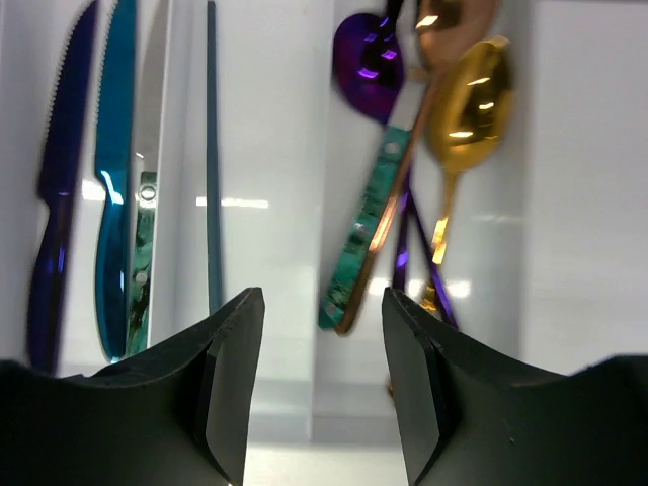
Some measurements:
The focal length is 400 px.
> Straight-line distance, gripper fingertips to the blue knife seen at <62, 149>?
around 17.5cm
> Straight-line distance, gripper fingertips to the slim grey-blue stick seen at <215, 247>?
around 9.5cm
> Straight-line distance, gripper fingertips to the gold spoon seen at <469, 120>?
around 12.6cm
